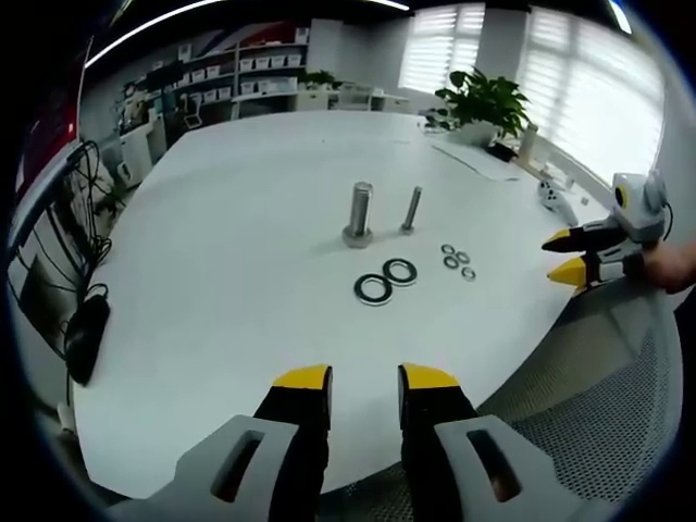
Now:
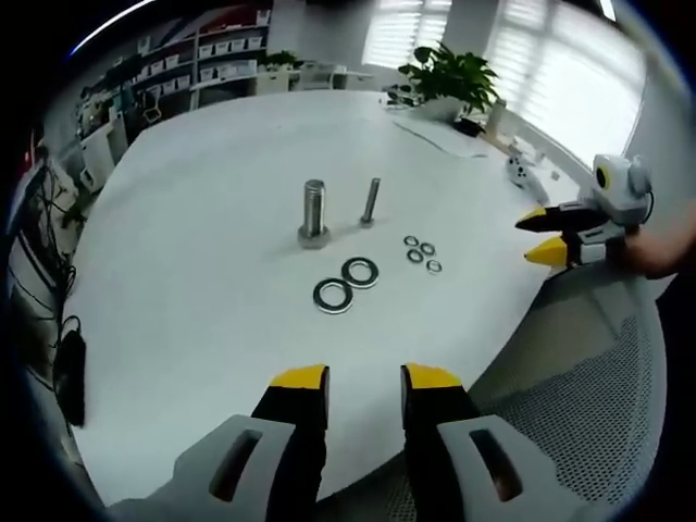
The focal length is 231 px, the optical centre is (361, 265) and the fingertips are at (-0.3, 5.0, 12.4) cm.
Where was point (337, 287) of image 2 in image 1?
[378, 282]
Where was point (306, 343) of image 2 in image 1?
[344, 330]
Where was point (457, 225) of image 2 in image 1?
[490, 240]
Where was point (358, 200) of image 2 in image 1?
[399, 210]
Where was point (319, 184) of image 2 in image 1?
[367, 186]
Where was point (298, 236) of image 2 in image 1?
[343, 235]
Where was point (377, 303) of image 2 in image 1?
[415, 301]
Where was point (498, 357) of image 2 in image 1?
[521, 368]
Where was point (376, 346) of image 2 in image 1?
[411, 340]
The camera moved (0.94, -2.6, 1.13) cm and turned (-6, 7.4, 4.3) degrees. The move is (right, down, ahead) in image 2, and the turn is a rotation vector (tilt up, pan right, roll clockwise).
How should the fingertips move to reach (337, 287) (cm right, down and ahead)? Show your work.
Same point in image 1: (378, 282)
Lens distortion: small
Corrected for the turn = (378, 282) rotated by (6, -7.4, -4.3) degrees = (348, 258)
Shift in y = 258 - 287 = -29 px
Pixels from centre = 258 - 265 = -7 px
Depth = (focal length · move down - pixels from centre · move ahead) / shift = (231 · (-2.6) - (-7) · 1.13) / (-29) = (-600.6 - (-7.91)) / (-29) = -592.69 / (-29) = 20.4 cm
Right of the camera = (x - centre x) · depth / focal length = (337 - 361) · 20.4 / 231 = -2.1 cm
Down from the camera = (y - centre y) · depth / focal length = (287 - 265) · 20.4 / 231 = 1.9 cm
From the fingertips = (right, down, depth) - fingertips = (-2.1, 1.9, 20.4) - (-0.3, 5.0, 12.4) = (-1.8, -3.1, 8.0) cm
Between the fingers? no
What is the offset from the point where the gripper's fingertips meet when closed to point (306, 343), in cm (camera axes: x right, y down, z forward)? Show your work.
Same point in image 1: (344, 330)
Lens distortion: too large to triangulate
Estimated depth ≈ 17.2 cm
Right of the camera ≈ -4.4 cm
Down from the camera ≈ 6.2 cm
From the fingertips = (right, down, depth) - fingertips = (-4.4, 6.2, 17.2) - (-0.3, 5.0, 12.4) = (-4.1, 1.2, 4.8) cm
Between the fingers? no
